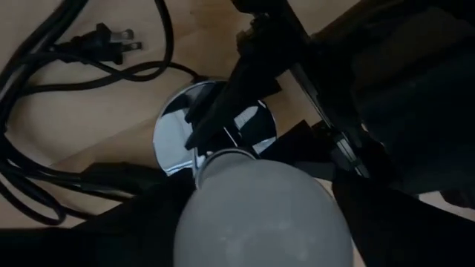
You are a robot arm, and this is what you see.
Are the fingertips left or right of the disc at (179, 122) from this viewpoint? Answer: Right
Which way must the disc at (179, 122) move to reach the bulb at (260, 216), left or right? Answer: Right
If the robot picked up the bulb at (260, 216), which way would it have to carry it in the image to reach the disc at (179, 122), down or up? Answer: Up
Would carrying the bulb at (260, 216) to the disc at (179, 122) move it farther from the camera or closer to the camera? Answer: Farther
